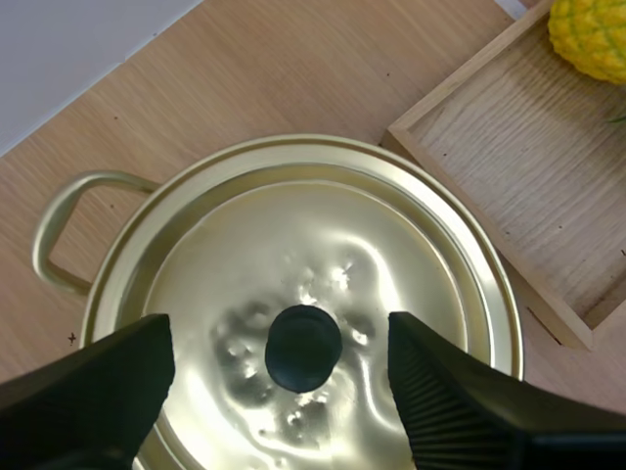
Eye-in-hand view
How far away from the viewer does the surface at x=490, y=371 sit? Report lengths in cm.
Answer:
7.5
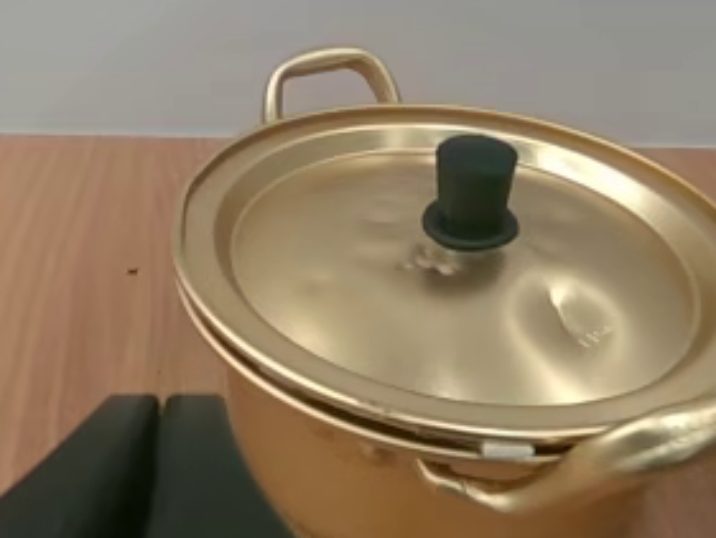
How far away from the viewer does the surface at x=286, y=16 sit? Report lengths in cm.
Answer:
45.9
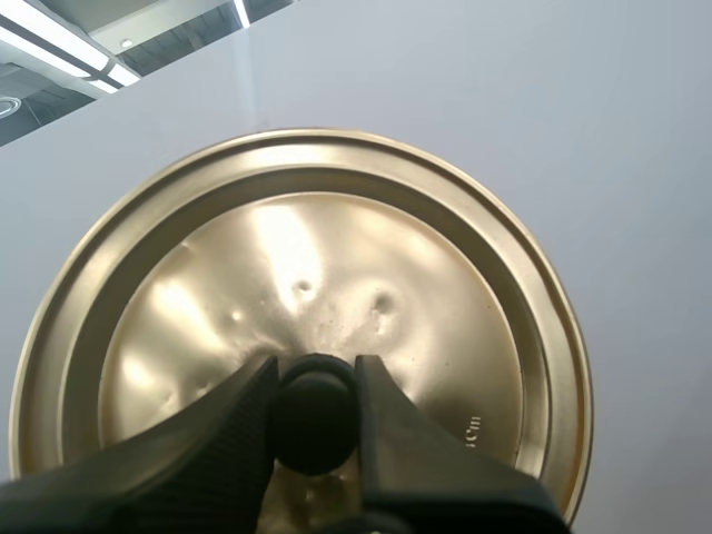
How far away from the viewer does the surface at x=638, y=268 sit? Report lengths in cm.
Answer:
39.6
